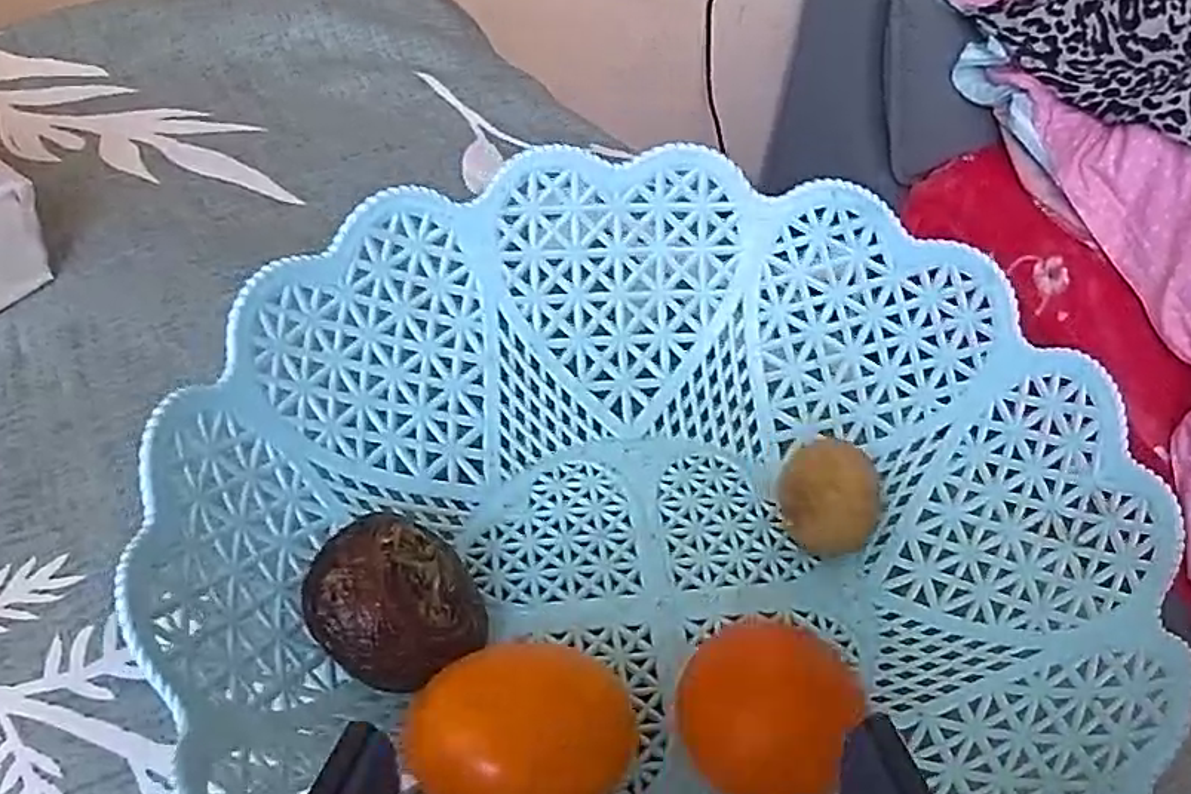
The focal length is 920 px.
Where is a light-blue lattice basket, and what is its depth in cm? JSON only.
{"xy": [573, 370], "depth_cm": 24.6}
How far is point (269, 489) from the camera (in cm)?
19.1
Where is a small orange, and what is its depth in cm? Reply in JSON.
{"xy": [771, 698], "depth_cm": 17.0}
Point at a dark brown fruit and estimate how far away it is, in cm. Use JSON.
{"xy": [392, 603], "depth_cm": 17.8}
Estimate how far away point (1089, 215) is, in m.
1.102
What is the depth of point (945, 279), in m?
0.223
